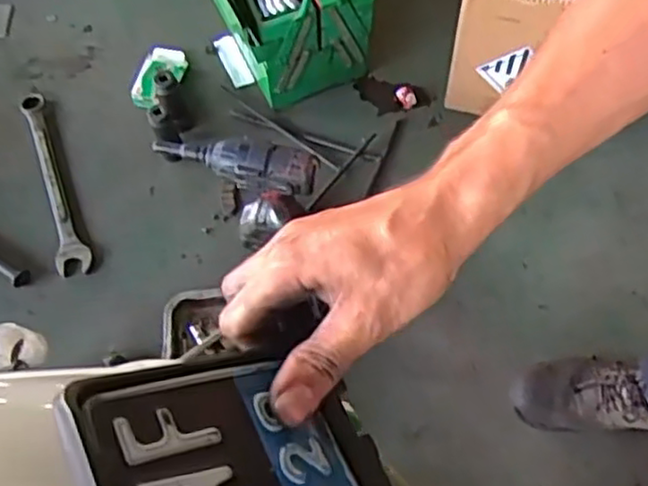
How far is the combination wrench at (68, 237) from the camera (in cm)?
123.1
